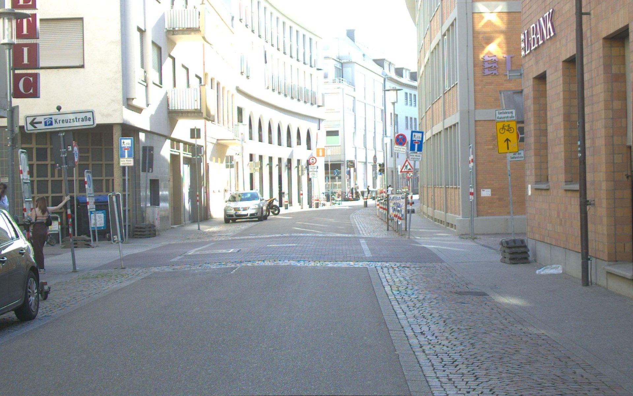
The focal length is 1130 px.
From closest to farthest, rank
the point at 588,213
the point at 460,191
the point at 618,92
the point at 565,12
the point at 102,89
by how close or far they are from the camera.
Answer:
the point at 618,92 < the point at 588,213 < the point at 565,12 < the point at 102,89 < the point at 460,191

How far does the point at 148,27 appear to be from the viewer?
1390 inches

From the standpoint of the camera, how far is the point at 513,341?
37.5 ft

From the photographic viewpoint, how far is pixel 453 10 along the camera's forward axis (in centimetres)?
3914

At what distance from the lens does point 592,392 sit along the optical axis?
8.67m

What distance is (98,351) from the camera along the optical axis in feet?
35.3

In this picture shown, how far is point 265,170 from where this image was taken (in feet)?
221

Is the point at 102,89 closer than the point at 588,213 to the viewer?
No

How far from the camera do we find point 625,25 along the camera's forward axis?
15.2 metres

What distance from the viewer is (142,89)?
115 feet

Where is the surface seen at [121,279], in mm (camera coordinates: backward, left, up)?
(-20392, 3477, -1521)

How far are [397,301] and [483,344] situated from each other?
4.17 meters

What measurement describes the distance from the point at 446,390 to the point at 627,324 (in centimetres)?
460

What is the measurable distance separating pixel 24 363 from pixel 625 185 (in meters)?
9.18

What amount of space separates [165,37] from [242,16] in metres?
30.4

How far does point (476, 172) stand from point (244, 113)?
122ft

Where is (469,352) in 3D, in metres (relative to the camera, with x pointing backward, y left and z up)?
(-10.53, -1.44, -1.47)

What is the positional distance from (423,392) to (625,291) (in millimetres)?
7910

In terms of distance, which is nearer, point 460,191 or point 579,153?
point 579,153

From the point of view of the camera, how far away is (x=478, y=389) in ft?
28.3

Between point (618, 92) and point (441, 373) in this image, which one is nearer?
point (441, 373)

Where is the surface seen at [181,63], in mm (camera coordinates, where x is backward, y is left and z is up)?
(-44950, 5298, 5133)

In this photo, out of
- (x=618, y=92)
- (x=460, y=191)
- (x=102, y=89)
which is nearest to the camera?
(x=618, y=92)
